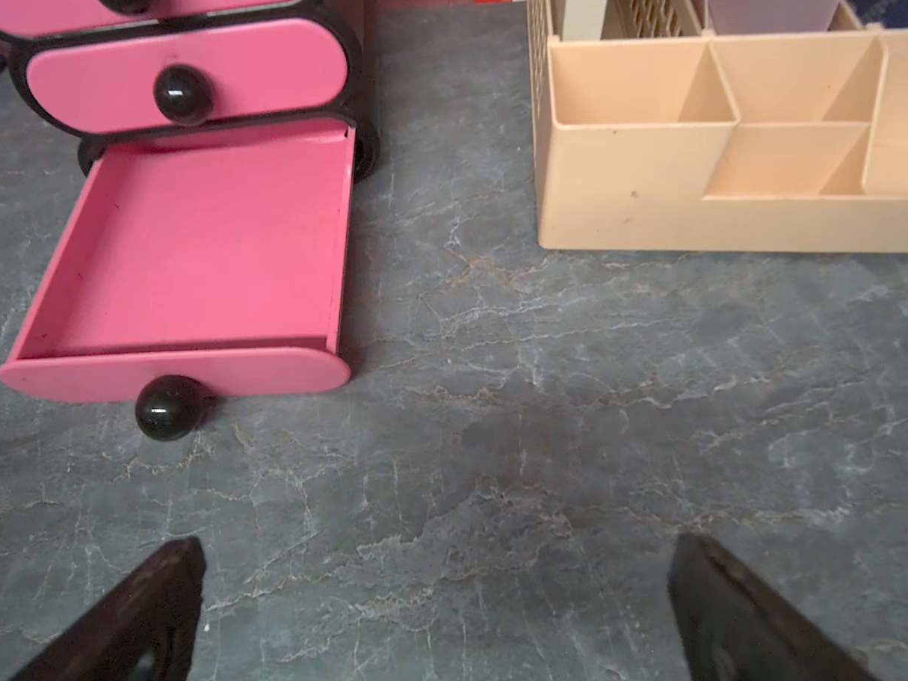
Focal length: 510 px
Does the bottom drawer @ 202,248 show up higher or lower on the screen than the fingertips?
Higher.

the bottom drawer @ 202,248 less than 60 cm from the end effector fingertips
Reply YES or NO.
YES.

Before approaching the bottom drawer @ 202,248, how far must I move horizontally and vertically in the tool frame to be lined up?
Left: 15.0 cm, then down: 4.1 cm.

